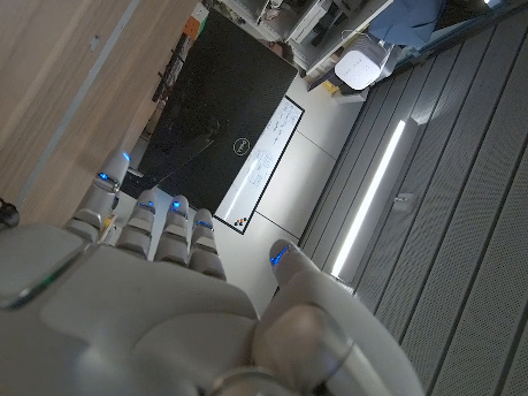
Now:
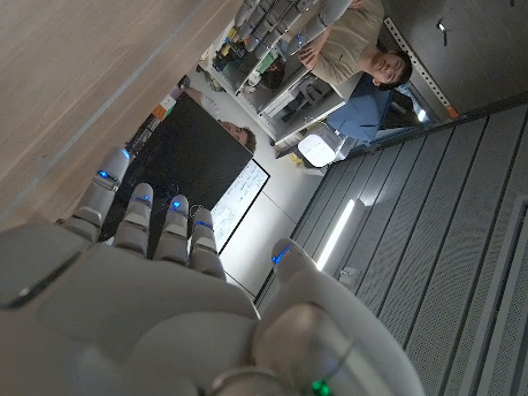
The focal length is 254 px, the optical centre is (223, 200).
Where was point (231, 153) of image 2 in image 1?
[273, 72]
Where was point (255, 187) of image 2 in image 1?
[290, 125]
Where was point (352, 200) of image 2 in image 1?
[402, 121]
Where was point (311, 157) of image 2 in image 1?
[350, 79]
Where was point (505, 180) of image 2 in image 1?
out of view
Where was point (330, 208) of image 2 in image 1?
[374, 136]
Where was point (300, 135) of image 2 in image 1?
[336, 56]
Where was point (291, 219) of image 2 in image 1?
[330, 155]
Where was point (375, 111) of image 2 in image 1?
[432, 2]
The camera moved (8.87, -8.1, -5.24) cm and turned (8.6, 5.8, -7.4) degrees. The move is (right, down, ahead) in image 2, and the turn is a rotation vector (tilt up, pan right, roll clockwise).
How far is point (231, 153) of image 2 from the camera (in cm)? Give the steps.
Same point in image 1: (273, 72)
Lens distortion: small, but non-square pixels can throw off triangulation
Estimated depth ≈ 98.6 cm
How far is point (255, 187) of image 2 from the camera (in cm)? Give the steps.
Same point in image 1: (290, 125)
Lens distortion: small, but non-square pixels can throw off triangulation
Estimated depth ≈ 224.4 cm
